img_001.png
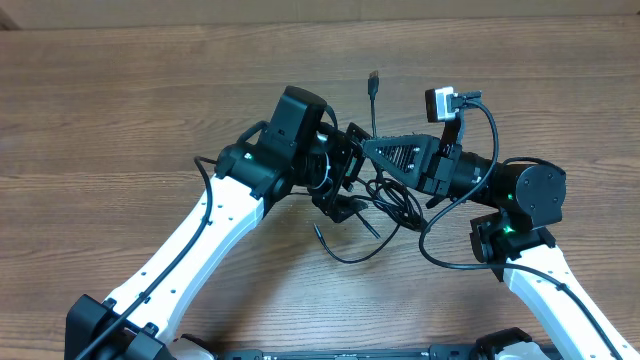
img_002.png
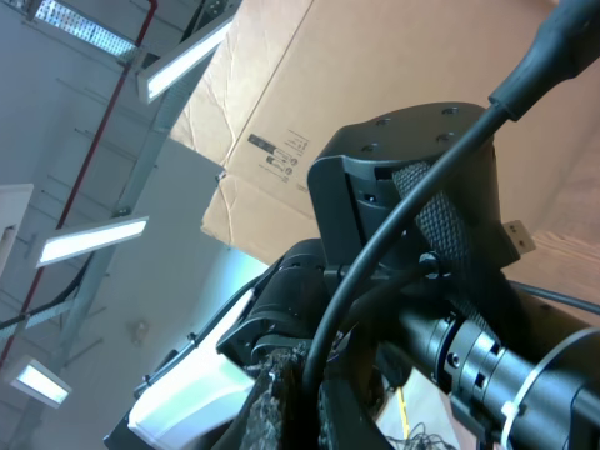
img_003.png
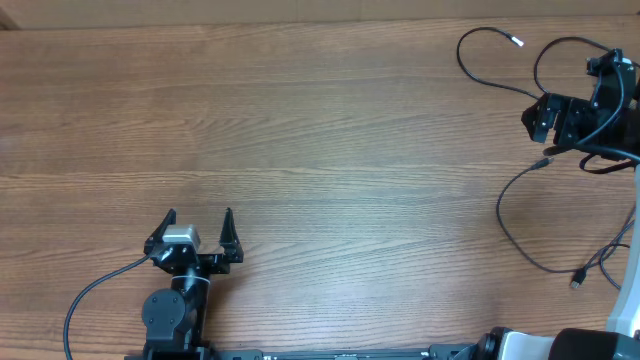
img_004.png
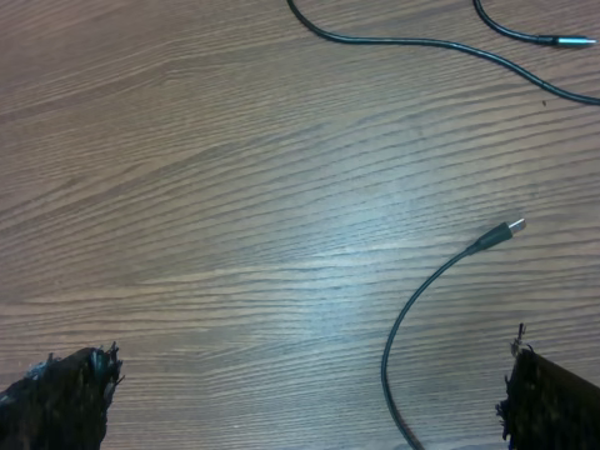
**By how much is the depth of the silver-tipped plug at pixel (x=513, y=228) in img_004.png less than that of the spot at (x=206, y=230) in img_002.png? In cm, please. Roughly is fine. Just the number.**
68

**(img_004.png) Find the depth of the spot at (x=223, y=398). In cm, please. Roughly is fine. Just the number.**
37

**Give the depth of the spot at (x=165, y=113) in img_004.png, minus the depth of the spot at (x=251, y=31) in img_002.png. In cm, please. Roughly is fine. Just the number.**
-54

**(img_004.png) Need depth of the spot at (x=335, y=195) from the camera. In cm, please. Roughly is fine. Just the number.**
37

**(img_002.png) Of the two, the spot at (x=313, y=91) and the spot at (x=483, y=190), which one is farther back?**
spot at (x=313, y=91)

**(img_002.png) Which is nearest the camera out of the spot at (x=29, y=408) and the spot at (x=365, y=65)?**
spot at (x=365, y=65)

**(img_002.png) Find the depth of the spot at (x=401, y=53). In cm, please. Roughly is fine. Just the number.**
90

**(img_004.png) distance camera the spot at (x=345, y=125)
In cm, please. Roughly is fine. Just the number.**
37

